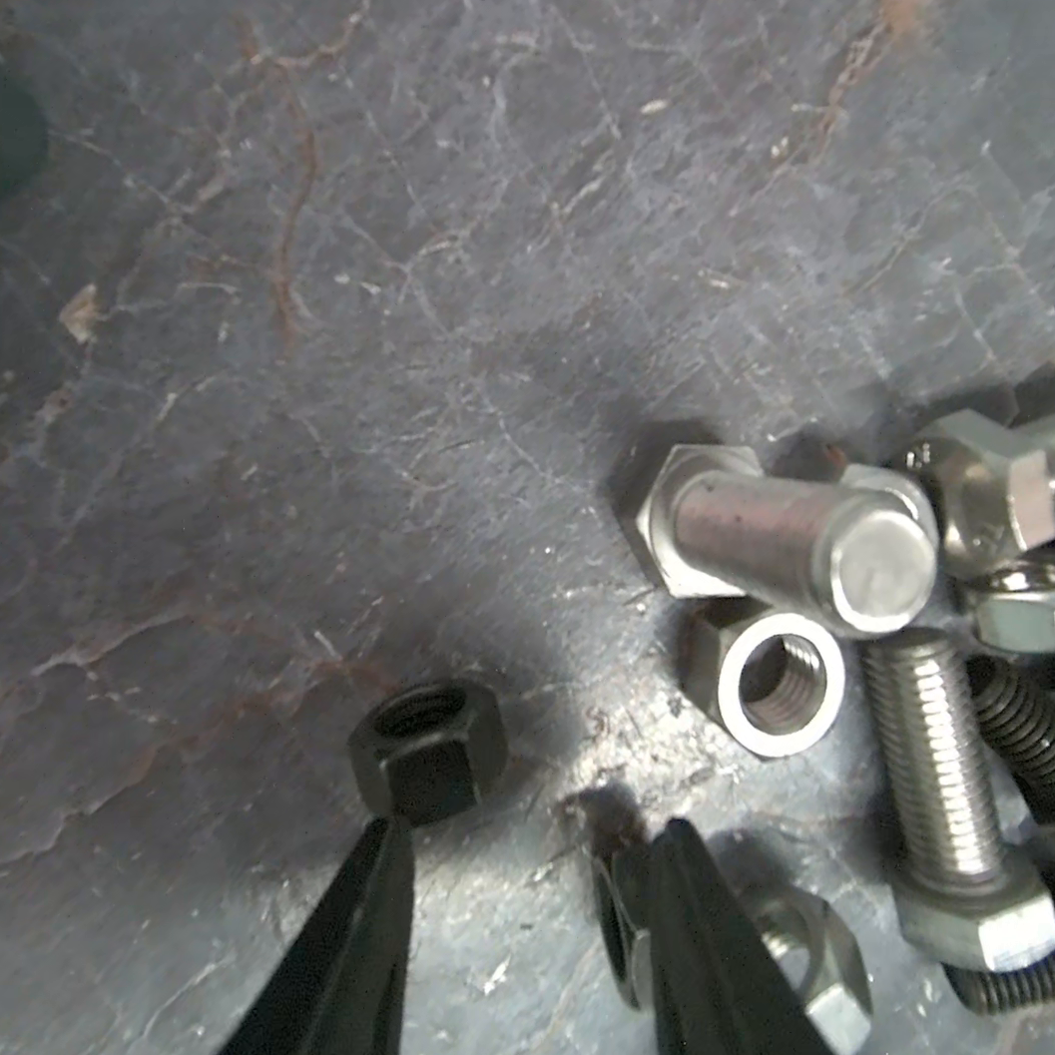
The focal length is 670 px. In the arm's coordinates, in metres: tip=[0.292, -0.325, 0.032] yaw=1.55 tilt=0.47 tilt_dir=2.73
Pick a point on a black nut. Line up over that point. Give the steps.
Black nut: pixel (424, 753)
Going straight down, the gripper lands at: (493, 789)
Gap right in the picture ≈ -0.012 m
Gap up in the picture ≈ 0.014 m
Picture right, in the arm's axes = (cos(yaw), sin(yaw)) = (cos(1.55), sin(1.55)) = (0.021, 1.000)
Picture up, in the arm's axes = (-sin(yaw), cos(yaw)) = (-1.000, 0.021)
Move = gap right × picture right + gap up × picture up = -0.012 × (0.021, 1.000) + 0.014 × (-1.000, 0.021) = (-0.014, -0.012) m
Goal = tip + move = (0.292, -0.325) + (-0.014, -0.012) = (0.278, -0.337) m
Distance to move = √((-0.014)² + (-0.012)²) = 0.018 m
Lined up before the move (within 0.02 m)? 0.018 < 0.02, so yes
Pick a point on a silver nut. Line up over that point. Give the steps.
Silver nut: pixel (811, 950)
Going straight down, the gripper lands at: (493, 789)
Gap right in the picture ≈ 0.050 m
Gap up in the picture ≈ -0.022 m
Picture right, in the arm's axes = (cos(yaw), sin(yaw)) = (cos(1.55), sin(1.55)) = (0.021, 1.000)
Picture up, in the arm's axes = (-sin(yaw), cos(yaw)) = (-1.000, 0.021)
Move = gap right × picture right + gap up × picture up = 0.050 × (0.021, 1.000) + (-0.022) × (-1.000, 0.021) = (0.023, 0.050) m
Goal = tip + move = (0.292, -0.325) + (0.023, 0.050) = (0.315, -0.275) m
Distance to move = √(0.023² + 0.050²) = 0.055 m
Lined up before the move (within 0.02 m)? 0.055 ≥ 0.02, so no
